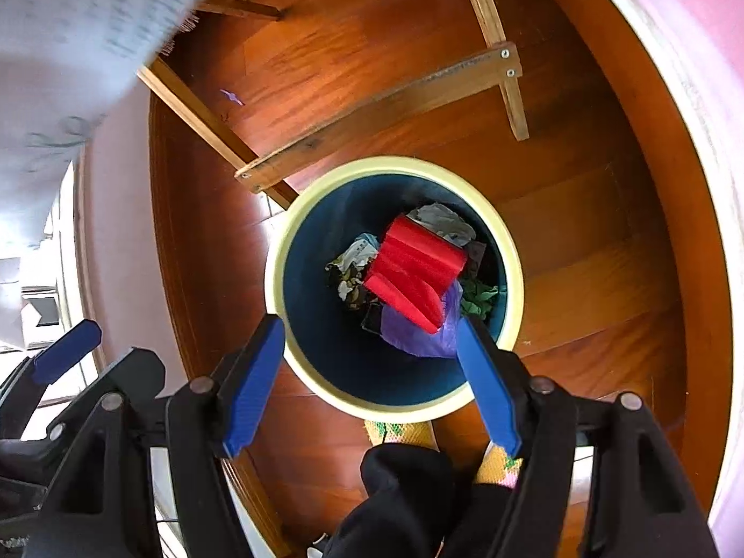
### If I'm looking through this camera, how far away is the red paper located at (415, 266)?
approx. 34.3 centimetres

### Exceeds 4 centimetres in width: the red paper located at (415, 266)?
yes

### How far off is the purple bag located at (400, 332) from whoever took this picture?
approx. 34.4 centimetres

